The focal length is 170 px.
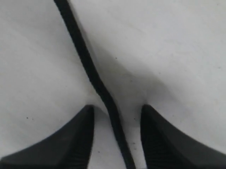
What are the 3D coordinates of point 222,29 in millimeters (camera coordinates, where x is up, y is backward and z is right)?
(33, -120, 76)

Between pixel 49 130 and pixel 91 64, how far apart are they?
61 millimetres

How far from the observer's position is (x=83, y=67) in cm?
12.2

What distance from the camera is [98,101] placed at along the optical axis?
12.9 centimetres

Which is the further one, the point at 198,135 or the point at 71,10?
the point at 198,135

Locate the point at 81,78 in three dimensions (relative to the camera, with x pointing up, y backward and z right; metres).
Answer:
(-0.001, -0.124, -0.022)

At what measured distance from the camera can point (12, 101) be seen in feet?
0.41

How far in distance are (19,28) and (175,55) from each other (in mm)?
106

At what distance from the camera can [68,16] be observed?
11.1 cm

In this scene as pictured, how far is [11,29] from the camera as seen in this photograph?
0.369ft

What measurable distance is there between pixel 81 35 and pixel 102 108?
0.06 meters

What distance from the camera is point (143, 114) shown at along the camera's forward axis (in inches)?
4.74

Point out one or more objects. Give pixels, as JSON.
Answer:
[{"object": "cord", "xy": [106, 96]}]

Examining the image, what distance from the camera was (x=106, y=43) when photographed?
0.12 metres

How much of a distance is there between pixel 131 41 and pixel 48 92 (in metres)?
0.07

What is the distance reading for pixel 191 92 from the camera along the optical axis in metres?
0.13
